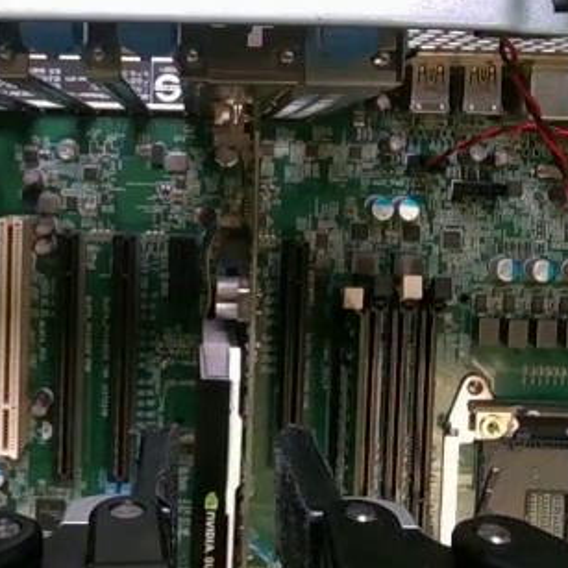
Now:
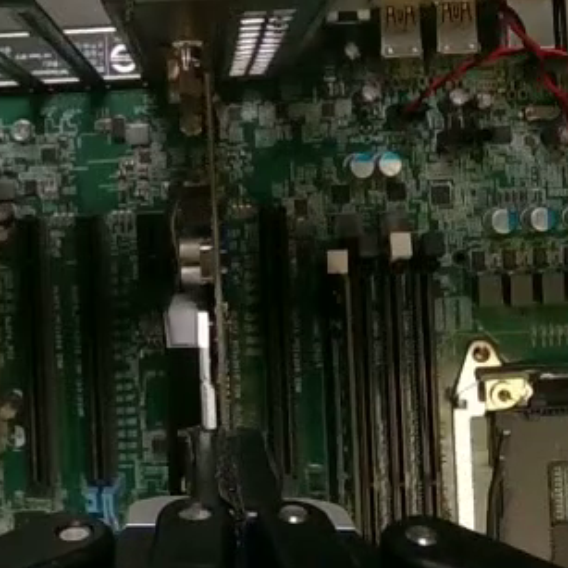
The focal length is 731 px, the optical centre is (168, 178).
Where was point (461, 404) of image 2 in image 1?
[453, 431]
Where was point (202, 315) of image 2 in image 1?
[235, 350]
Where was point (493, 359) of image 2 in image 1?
[485, 393]
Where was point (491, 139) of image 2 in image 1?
[503, 193]
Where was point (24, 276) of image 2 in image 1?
[61, 286]
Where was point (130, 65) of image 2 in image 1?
[173, 95]
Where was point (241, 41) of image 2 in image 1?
[291, 104]
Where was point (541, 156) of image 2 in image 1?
[547, 211]
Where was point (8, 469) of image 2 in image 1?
[33, 459]
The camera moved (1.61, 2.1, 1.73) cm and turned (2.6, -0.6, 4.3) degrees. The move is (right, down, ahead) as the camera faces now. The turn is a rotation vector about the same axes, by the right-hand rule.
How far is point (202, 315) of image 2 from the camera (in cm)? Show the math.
In image 1: (235, 350)
Lens distortion: small
Corrected for the turn = (235, 350) rotated by (-2.6, 0.6, -4.3) degrees = (258, 380)
Parallax in y = 380 - 315 = 65 px
Pixels from centre = 380 - 178 = 202 px
Depth = (focal length × move down - pixels from centre × move ahead) / parallax = (731 × 2.1 - 202 × 1.73) / 65 = (1535.1 - 349.46) / 65 = 1185.64 / 65 = 18.2 cm
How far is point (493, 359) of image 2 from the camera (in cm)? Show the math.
In image 1: (485, 393)
Lens distortion: small
Corrected for the turn = (485, 393) rotated by (-2.6, 0.6, -4.3) degrees = (515, 405)
Parallax in y = 405 - 359 = 46 px
Pixels from centre = 405 - 178 = 227 px
Depth = (focal length × move down - pixels from centre × move ahead) / parallax = (731 × 2.1 - 227 × 1.73) / 46 = (1535.1 - 392.71) / 46 = 1142.39 / 46 = 24.8 cm
